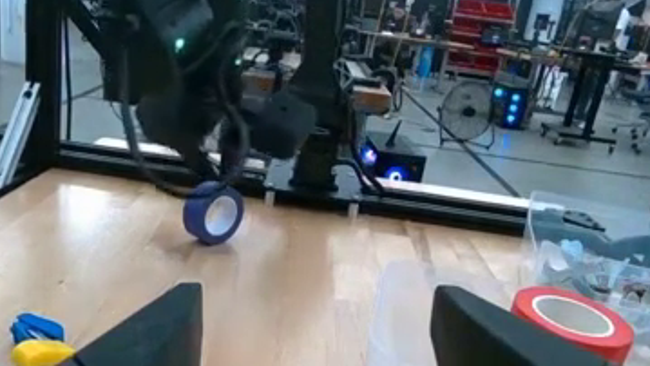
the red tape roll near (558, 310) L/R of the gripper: right
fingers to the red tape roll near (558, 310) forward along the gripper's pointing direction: 200 millimeters
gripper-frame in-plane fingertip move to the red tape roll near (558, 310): right: 153 millimeters, then down: 114 millimeters
